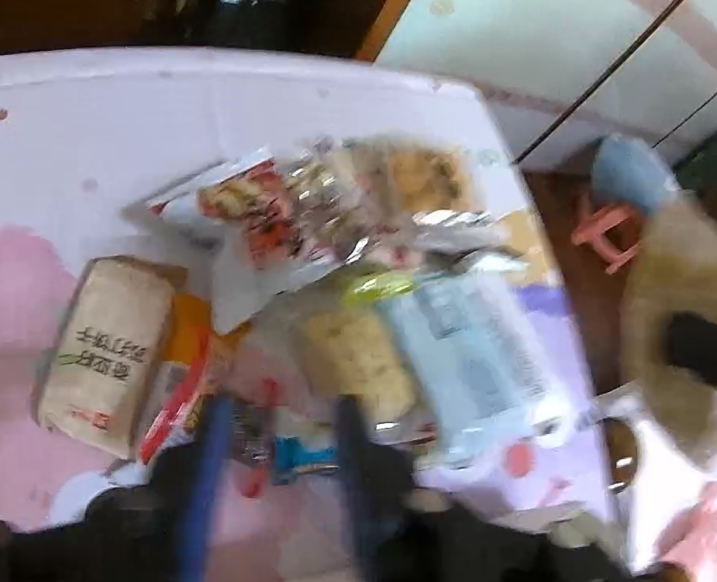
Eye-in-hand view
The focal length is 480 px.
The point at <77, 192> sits twenty-nine centimetres from the camera.
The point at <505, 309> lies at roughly thirty-eight centimetres from the camera.
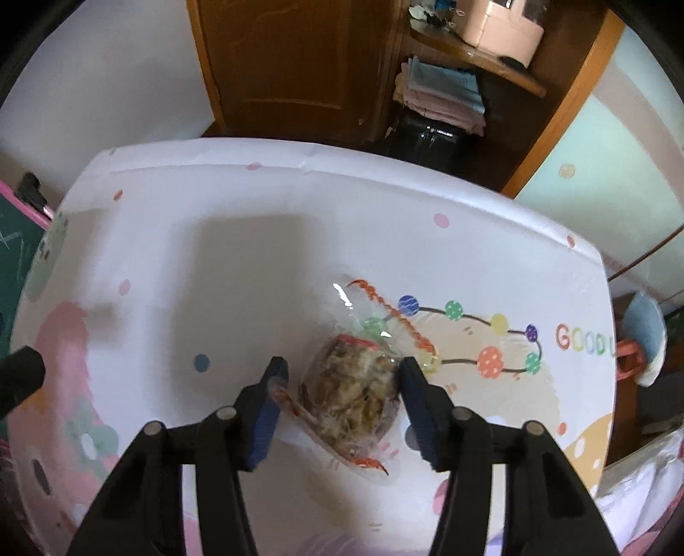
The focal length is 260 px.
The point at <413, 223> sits seventeen centimetres from the camera.
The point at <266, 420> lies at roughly eight centimetres from the camera.
